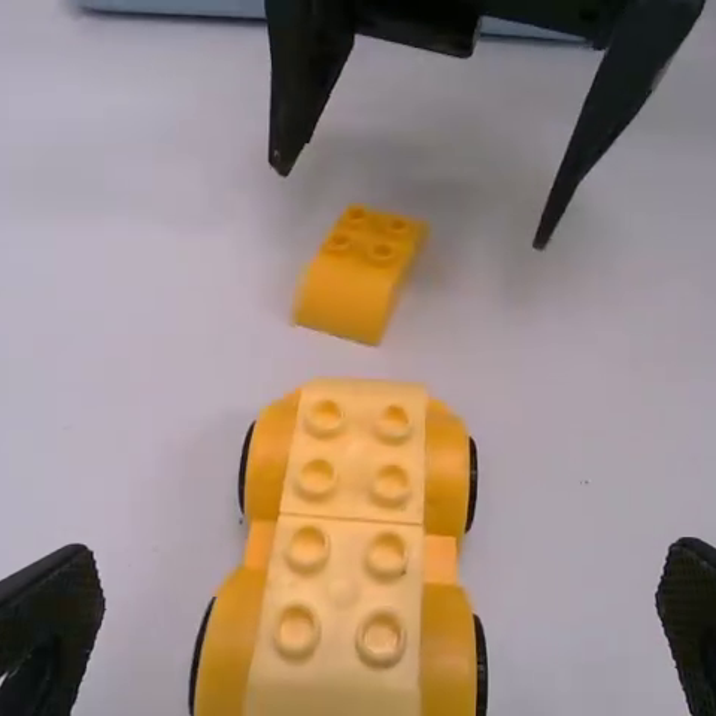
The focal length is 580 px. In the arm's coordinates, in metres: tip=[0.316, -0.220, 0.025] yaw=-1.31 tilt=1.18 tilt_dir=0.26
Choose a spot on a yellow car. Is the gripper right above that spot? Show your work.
Yellow car: at (349, 515)
Where the gripper would land: (384, 621)
Offset right in the picture ≈ -0.007 m
Offset up in the picture ≈ 0.023 m
Picture right, in the arm's axes = (cos(yaw), sin(yaw)) = (cos(-1.31), sin(-1.31)) = (0.258, -0.966)
Picture up, in the arm's axes = (-sin(yaw), cos(yaw)) = (0.966, 0.258)
Move = offset right × picture right + offset up × picture up = -0.007 × (0.258, -0.966) + 0.023 × (0.966, 0.258) = (0.020, 0.013) m
New position = tip + move = (0.316, -0.220) + (0.020, 0.013) = (0.336, -0.207) m
Distance to move = √(0.020² + 0.013²) = 0.024 m
Lined up (within 0.02 m)? 0.024 ≥ 0.02, so no
